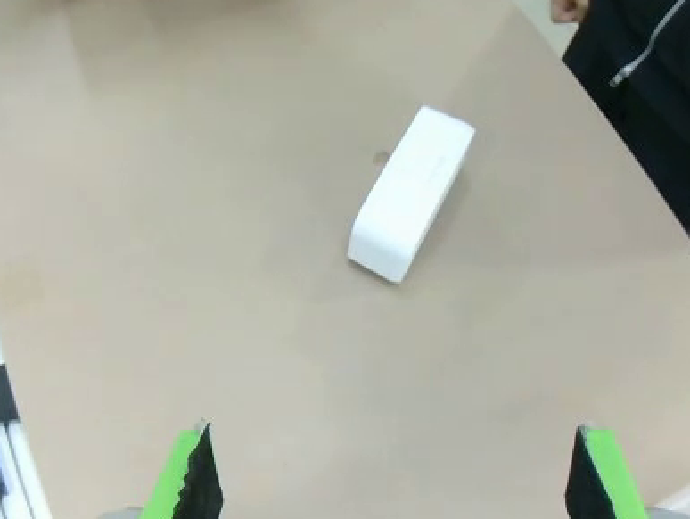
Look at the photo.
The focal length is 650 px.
Q: What is the Euclidean distance between the point at [526, 216] and the point at [651, 207] (inches)? Just the number.
A: 5.3
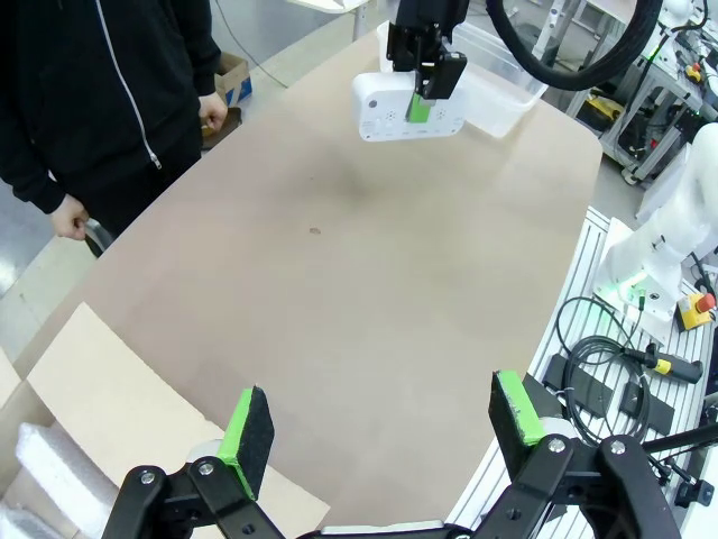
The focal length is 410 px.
Q: What is the Euclidean distance between the point at [42, 204] and the point at [635, 267] (inches)? Just the number.
A: 45.9
